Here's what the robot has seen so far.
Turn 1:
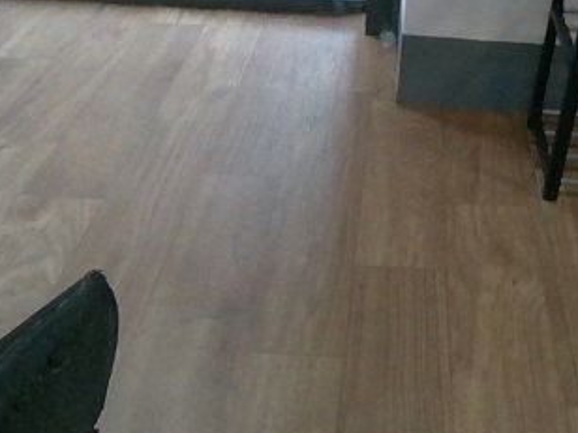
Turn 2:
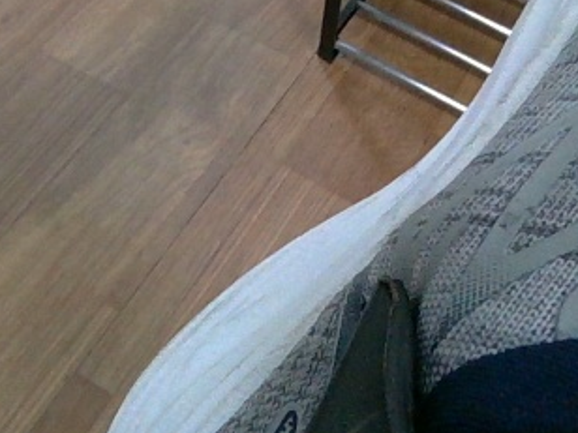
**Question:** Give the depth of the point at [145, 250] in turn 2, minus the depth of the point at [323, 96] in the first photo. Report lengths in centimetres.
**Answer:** -55.0 cm

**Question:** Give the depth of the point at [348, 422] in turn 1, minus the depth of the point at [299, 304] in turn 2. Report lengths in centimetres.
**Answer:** 56.4 cm

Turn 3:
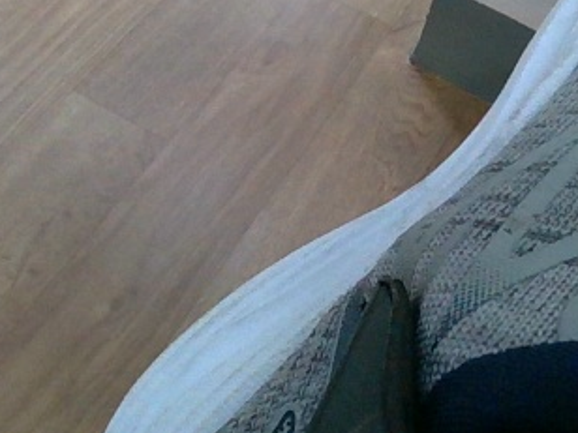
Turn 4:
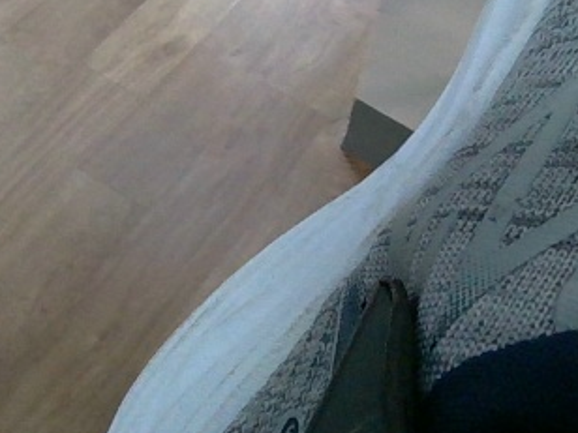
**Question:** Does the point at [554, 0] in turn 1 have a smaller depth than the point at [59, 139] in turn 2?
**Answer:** No

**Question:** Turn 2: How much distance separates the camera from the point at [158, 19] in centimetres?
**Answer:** Roughly 79.7 cm

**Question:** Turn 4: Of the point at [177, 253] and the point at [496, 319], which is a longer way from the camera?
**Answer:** The point at [177, 253]

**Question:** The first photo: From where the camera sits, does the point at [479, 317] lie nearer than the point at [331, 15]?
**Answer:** Yes

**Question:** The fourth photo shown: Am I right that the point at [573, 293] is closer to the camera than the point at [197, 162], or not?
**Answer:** Yes

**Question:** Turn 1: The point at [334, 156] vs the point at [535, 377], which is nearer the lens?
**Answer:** The point at [535, 377]

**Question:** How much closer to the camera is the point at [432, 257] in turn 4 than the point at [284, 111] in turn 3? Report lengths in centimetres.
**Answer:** 67.8 cm

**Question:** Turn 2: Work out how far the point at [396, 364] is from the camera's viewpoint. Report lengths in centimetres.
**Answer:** Roughly 7.5 cm

